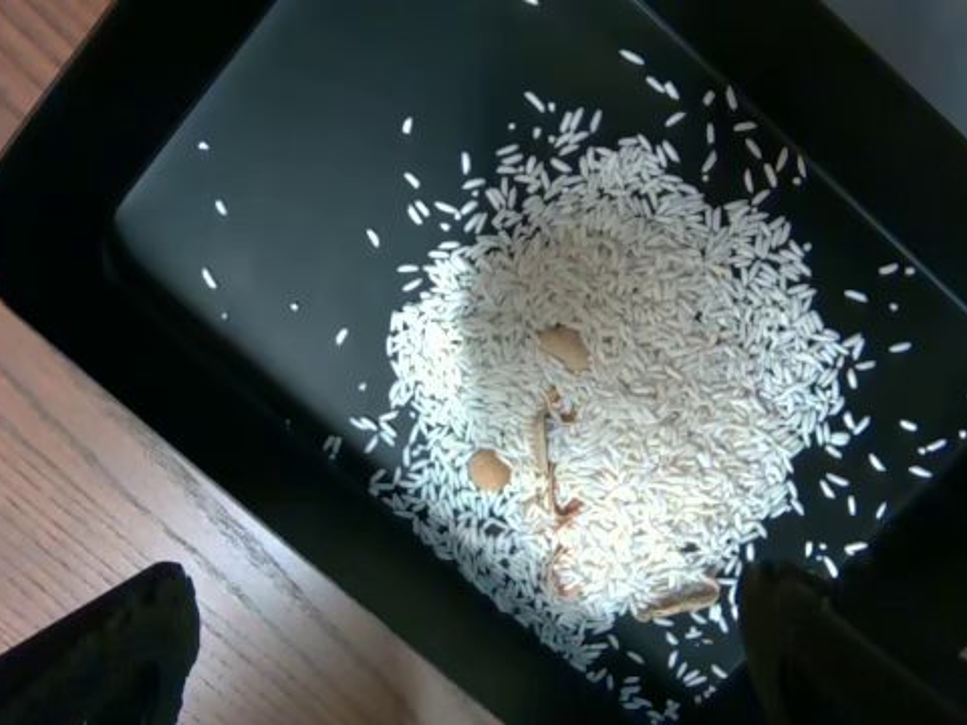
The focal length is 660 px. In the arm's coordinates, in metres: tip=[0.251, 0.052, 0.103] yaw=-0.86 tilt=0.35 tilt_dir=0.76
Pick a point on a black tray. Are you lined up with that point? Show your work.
Black tray: at (929, 591)
Spot straight below the gripper: (465, 432)
Gap right in the picture ≈ 0.132 m
Gap up in the picture ≈ -0.040 m
Picture right, in the arm's axes = (cos(yaw), sin(yaw)) = (cos(-0.86), sin(-0.86)) = (0.652, -0.758)
Picture up, in the arm's axes = (-sin(yaw), cos(yaw)) = (0.758, 0.652)
Move = gap right · picture right + gap up · picture up = 0.132 · (0.652, -0.758) + (-0.040) · (0.758, 0.652) = (0.056, -0.126) m
New position = tip + move = (0.251, 0.052) + (0.056, -0.126) = (0.307, -0.074) m
Length of the move = √(0.056² + (-0.126)²) = 0.138 m
Lined up (within 0.02 m)? 0.138 ≥ 0.02, so no
